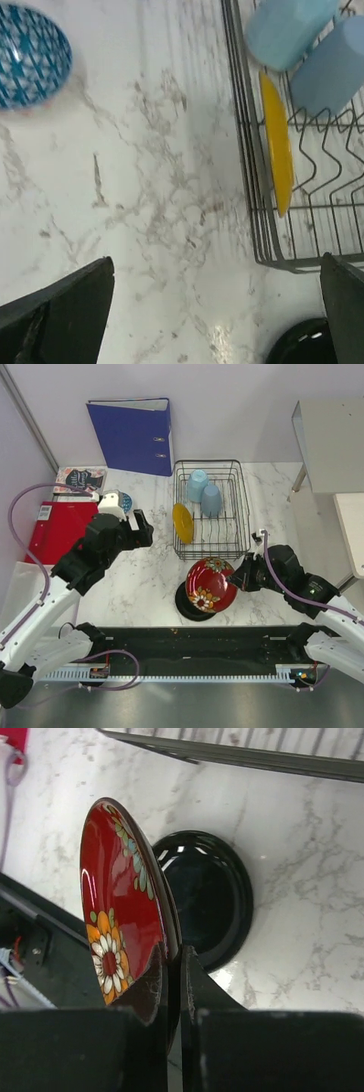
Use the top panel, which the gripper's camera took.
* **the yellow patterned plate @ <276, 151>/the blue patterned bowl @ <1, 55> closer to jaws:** The yellow patterned plate
